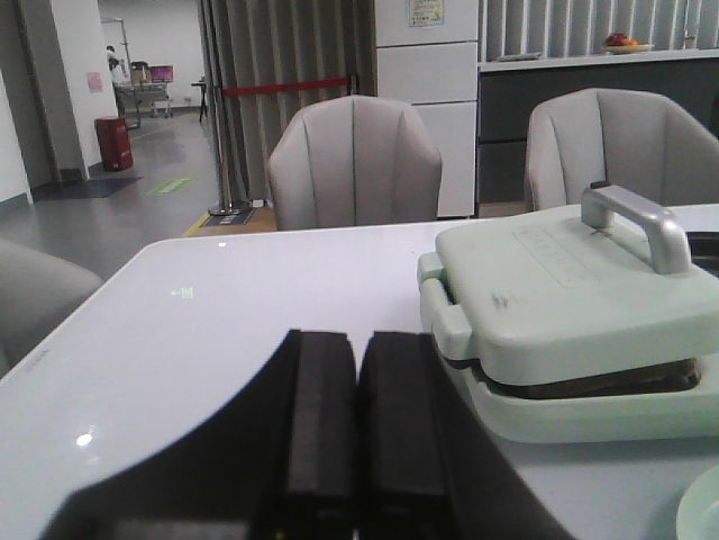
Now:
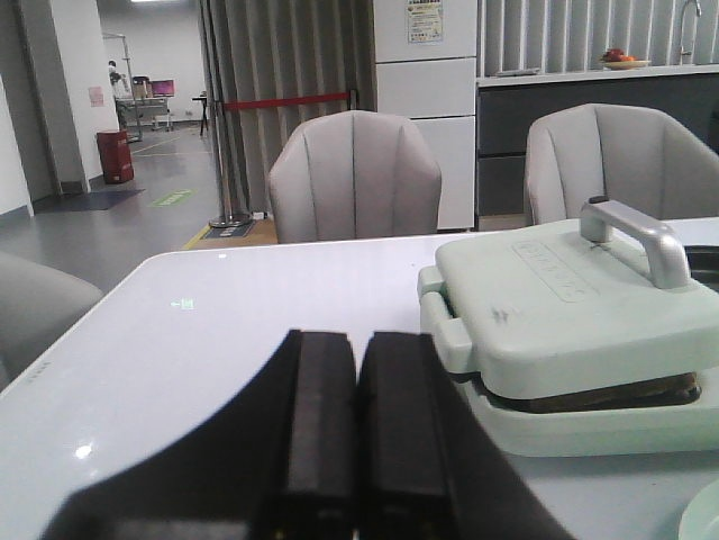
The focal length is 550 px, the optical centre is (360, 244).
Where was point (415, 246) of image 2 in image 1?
[414, 234]
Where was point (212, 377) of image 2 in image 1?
[212, 364]
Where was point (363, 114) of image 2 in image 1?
[363, 99]
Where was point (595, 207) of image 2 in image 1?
[597, 192]
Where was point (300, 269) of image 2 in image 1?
[300, 256]
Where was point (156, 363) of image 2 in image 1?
[156, 351]
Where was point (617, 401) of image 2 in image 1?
[616, 387]
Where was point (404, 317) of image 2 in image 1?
[404, 304]
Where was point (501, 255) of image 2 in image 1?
[501, 242]
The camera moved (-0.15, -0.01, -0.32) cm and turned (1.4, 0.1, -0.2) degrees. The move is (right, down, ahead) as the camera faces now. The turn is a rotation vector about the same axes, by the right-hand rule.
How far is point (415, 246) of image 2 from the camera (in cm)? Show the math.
Same point in image 1: (414, 234)
Lens distortion: small
With the camera's turn undone = (414, 234) rotated by (-1.4, -0.1, 0.2) degrees = (413, 248)
Parallax in x = 413 - 415 = -2 px, too small to triangulate
Estimated depth ≈ 89.0 cm
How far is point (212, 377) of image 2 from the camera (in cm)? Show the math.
Same point in image 1: (212, 364)
Lens distortion: small
With the camera's turn undone = (212, 364) rotated by (-1.4, -0.1, 0.2) degrees = (210, 378)
Parallax in x = 210 - 212 = -2 px, too small to triangulate
Estimated depth ≈ 53.6 cm
